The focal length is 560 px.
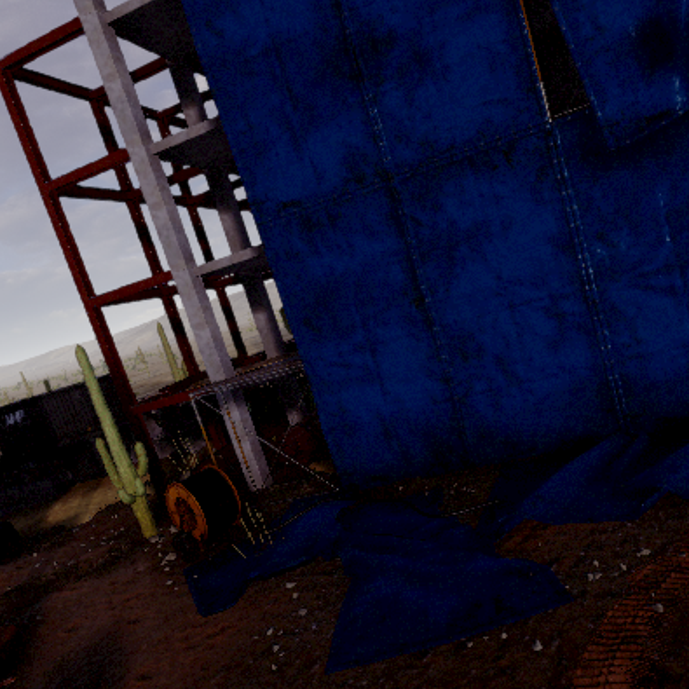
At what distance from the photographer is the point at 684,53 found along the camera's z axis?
36.5ft

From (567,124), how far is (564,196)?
63.0 inches

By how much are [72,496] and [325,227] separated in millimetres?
18726

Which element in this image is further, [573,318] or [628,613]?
[573,318]

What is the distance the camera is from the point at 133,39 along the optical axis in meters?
19.8

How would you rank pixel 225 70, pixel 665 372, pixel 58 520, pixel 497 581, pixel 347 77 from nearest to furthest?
pixel 497 581 → pixel 665 372 → pixel 347 77 → pixel 225 70 → pixel 58 520

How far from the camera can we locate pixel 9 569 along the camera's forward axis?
19410 mm

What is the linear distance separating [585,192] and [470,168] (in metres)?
2.82

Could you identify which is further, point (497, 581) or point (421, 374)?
point (421, 374)

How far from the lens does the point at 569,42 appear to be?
474 inches

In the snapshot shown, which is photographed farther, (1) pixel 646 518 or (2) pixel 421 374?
(2) pixel 421 374

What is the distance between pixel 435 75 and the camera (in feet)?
44.2

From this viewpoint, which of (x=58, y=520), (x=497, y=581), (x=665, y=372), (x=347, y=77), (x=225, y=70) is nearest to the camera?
(x=497, y=581)

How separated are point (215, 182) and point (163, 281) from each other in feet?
17.1

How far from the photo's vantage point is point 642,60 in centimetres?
1156

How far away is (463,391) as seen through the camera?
1467cm

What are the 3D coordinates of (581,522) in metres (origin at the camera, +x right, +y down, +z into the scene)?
(4.63, 3.46, 10.25)

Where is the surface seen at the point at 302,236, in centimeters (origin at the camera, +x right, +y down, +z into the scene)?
(-103, -290, 1542)

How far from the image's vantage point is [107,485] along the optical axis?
26438 mm

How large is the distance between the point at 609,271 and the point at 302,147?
841 centimetres

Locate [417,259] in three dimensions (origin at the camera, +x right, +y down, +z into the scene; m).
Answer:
(1.97, -2.21, 14.44)

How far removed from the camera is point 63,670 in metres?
11.8

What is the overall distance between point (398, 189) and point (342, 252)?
2.21m
